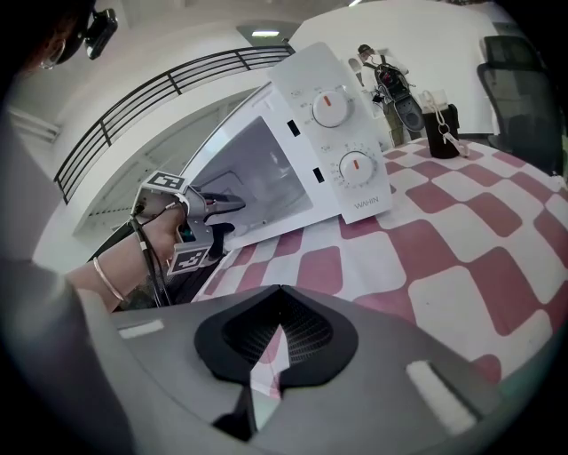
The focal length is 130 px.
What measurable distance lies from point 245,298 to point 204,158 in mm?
247

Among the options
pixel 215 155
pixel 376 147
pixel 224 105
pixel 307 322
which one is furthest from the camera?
pixel 224 105

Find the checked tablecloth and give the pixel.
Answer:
[444, 239]

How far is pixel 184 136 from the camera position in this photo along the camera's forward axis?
1.987 metres

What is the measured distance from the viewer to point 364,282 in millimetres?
139

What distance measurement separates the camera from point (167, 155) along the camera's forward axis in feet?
6.930

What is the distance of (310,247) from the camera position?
9.20 inches

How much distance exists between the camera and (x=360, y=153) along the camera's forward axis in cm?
13.7

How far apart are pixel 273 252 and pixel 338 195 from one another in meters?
0.173

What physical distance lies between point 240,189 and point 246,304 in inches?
19.30

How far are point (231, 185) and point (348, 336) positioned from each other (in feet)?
1.719

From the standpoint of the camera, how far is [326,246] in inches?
8.48

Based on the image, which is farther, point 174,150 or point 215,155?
point 174,150

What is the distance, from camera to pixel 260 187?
50.2 centimetres

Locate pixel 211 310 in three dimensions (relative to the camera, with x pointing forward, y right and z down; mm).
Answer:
(65, -43, 49)

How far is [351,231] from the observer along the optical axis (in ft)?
0.684

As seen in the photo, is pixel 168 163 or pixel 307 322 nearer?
pixel 307 322

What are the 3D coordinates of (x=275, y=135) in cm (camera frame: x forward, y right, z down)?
(17.3, -1.5, -12.9)
